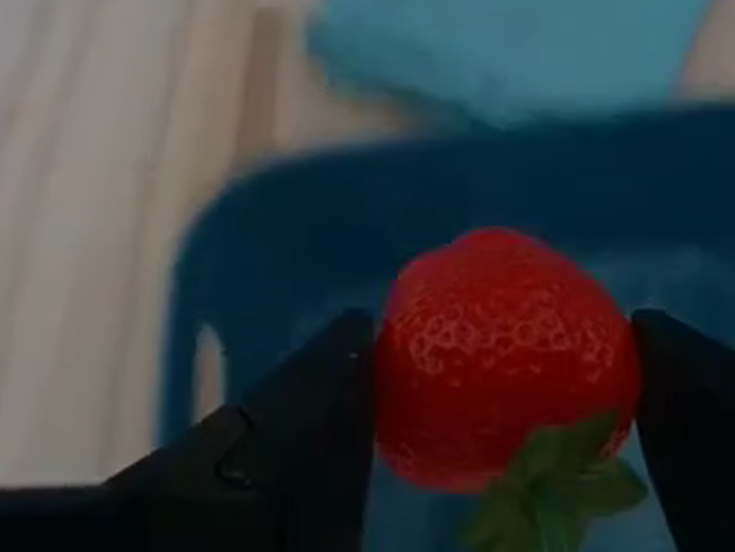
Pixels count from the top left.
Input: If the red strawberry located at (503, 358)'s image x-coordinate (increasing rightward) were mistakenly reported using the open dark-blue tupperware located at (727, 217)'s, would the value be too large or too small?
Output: too large
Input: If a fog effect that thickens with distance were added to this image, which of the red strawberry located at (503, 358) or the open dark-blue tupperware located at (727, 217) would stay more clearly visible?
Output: the red strawberry
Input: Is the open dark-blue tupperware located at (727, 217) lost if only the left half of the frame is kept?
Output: yes
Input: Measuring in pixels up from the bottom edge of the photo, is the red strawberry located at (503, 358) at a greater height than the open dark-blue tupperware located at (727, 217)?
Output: no
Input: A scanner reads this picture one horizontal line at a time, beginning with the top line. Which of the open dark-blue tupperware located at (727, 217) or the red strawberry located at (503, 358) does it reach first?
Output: the open dark-blue tupperware
